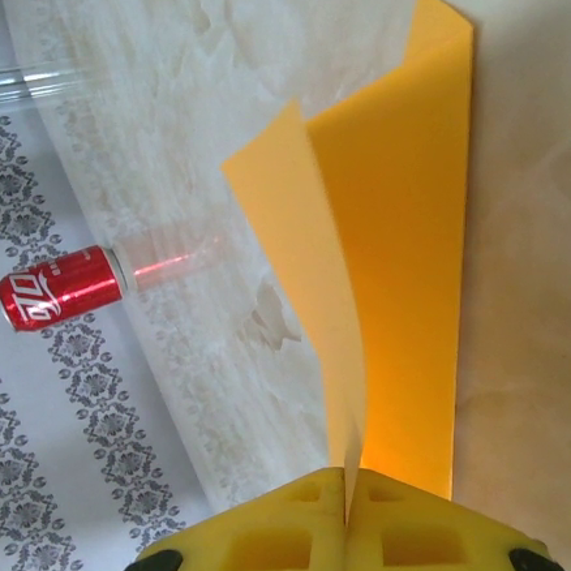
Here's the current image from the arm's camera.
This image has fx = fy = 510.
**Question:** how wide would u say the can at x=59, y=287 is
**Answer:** Something like 63 mm.

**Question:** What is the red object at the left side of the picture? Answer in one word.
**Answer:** Can

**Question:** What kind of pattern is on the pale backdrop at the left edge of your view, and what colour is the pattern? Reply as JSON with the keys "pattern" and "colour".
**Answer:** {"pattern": "ornamental floral bands", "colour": "dark grey"}

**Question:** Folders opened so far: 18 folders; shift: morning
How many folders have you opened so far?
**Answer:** 18 folders

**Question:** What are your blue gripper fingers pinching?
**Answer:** They're yellow, pinching an orange sheet's flap.

